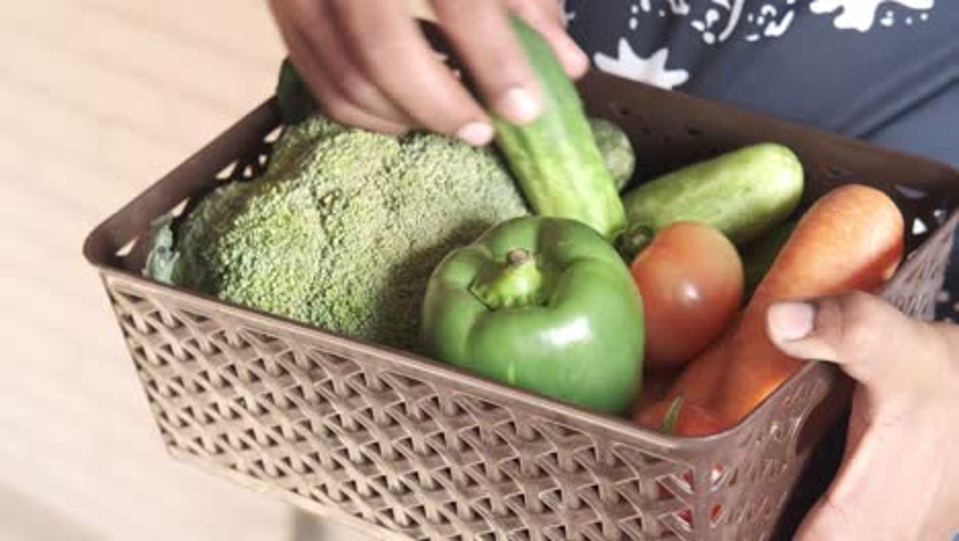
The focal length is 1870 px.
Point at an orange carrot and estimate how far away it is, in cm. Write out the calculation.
Pixel: (798, 273)
Edge pixels: (701, 404), (886, 195)
Size in the image = √((886 - 701)² + (404 - 195)²) = 279 px
True size ≈ 10.6 cm
Distance from the camera = focal length × true size / size in the image = 1870 × 10.6 / 279 = 71.0 cm
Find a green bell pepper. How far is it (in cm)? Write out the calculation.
Pixel: (539, 312)
Edge pixels: (431, 275), (642, 349)
Size in the image = √((642 - 431)² + (349 - 275)²) = 224 px
True size ≈ 8.2 cm
Distance from the camera = focal length × true size / size in the image = 1870 × 8.2 / 224 = 68.5 cm
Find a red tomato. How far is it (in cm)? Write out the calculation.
Pixel: (687, 292)
Edge pixels: (669, 367), (701, 224)
Size in the image = √((701 - 669)² + (367 - 224)²) = 147 px
True size ≈ 5.7 cm
Distance from the camera = focal length × true size / size in the image = 1870 × 5.7 / 147 = 72.5 cm
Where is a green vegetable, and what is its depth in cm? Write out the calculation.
Pixel: (341, 228)
Edge pixels: (148, 269), (517, 191)
Size in the image = √((517 - 148)² + (269 - 191)²) = 377 px
True size ≈ 15.1 cm
Distance from the camera = focal length × true size / size in the image = 1870 × 15.1 / 377 = 74.9 cm
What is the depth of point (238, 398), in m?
0.734
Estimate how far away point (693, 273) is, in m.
0.715
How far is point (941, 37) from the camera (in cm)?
80.0
